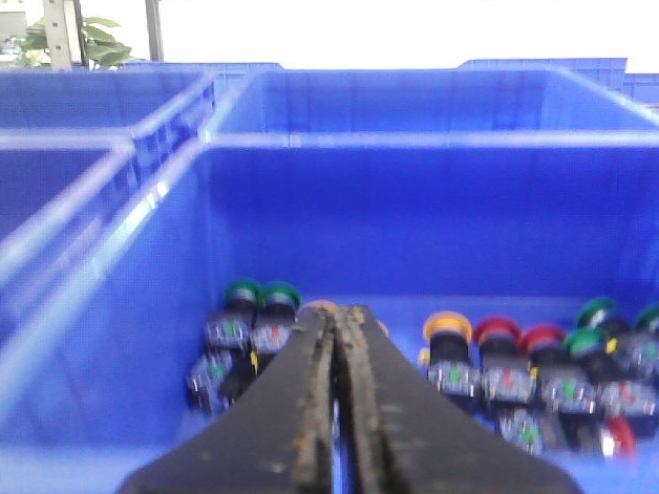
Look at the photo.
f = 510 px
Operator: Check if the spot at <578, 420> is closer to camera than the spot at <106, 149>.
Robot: Yep.
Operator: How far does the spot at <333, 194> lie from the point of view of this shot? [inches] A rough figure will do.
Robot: 17
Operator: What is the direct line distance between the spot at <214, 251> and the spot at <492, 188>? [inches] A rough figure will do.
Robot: 10
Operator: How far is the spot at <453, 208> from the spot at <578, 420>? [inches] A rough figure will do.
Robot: 7
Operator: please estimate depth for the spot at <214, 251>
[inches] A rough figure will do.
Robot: 17
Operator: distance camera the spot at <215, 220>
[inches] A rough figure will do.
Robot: 17
